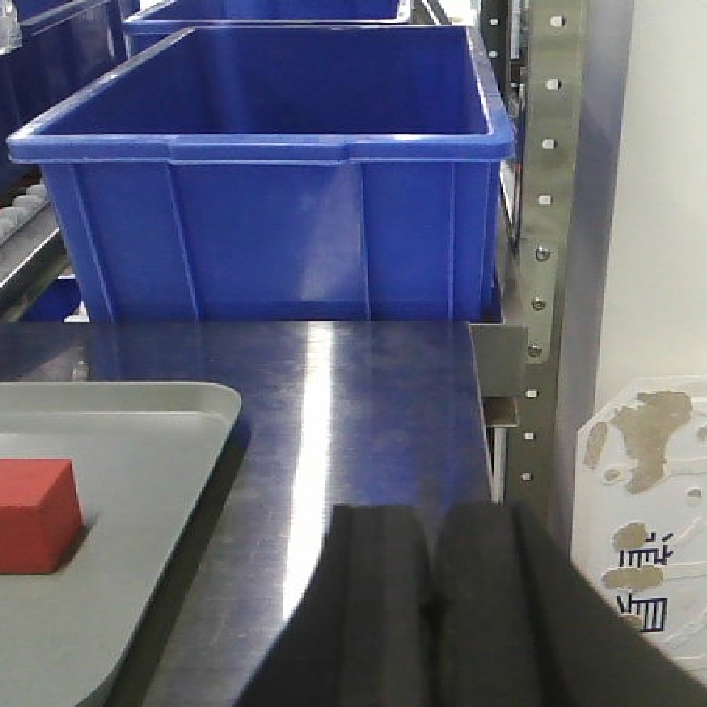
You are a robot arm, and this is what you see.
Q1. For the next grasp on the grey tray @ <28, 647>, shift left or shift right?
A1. Left

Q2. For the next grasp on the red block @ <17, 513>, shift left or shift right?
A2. Left

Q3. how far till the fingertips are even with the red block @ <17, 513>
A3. 17.4 cm

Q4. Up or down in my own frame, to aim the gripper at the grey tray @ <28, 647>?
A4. Down

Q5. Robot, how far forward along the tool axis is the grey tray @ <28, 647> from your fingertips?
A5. 13.6 cm

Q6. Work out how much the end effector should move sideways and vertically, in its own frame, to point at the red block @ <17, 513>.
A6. 16.8 cm to the left, 10.8 cm down

